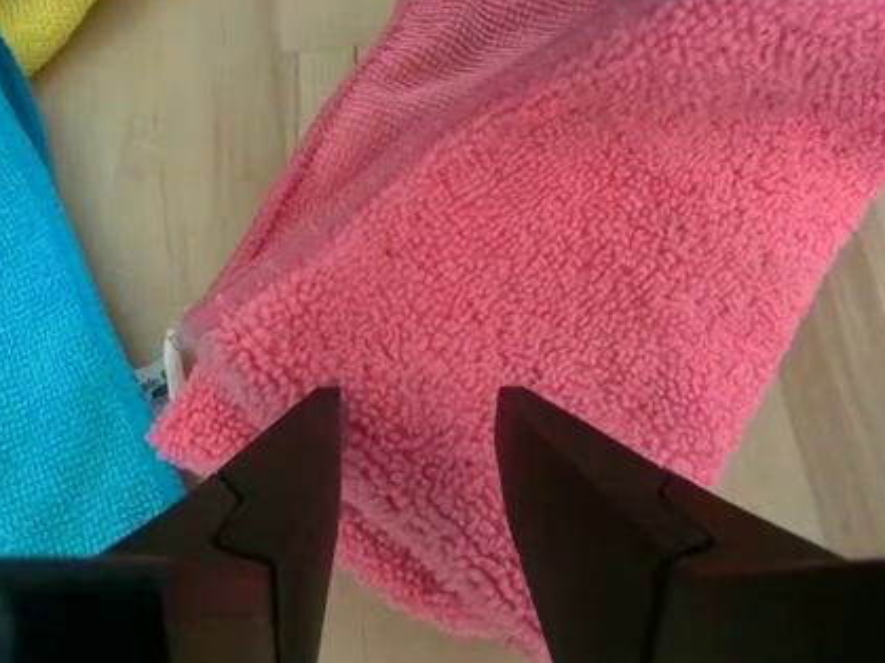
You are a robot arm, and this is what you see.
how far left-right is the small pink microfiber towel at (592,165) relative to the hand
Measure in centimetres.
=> 3.4 cm right, approximately.
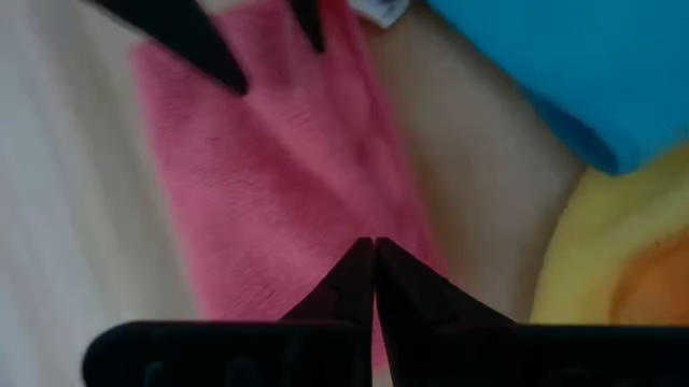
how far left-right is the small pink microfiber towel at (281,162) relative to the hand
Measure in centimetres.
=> 3.7 cm left, approximately.
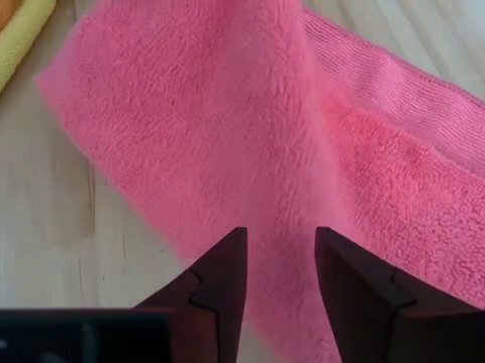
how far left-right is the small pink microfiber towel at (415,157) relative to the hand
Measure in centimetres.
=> 6.9 cm right, approximately.
